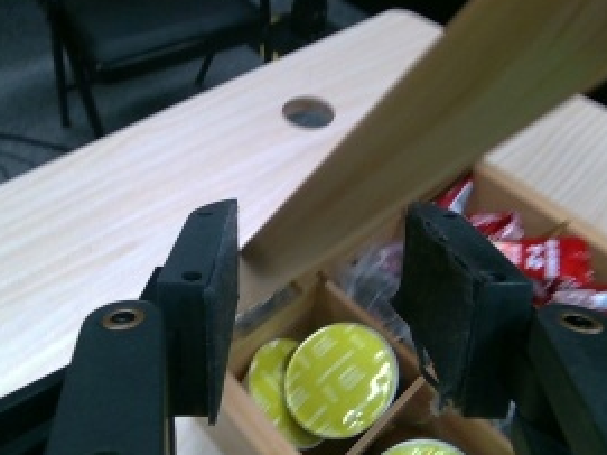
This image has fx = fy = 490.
Q1. Where along the depth axis is point (187, 404), counting from the camera? A rough figure will do.
A1. About 8cm.

Q2. Where along the depth axis is point (175, 267), counting from the camera? A rough figure will do.
A2. About 8cm.

Q3. Where along the depth axis is point (458, 283), counting from the camera? A rough figure will do.
A3. About 8cm.

Q4. Where along the depth axis is point (502, 151), counting from the camera? A rough figure will do.
A4. About 45cm.

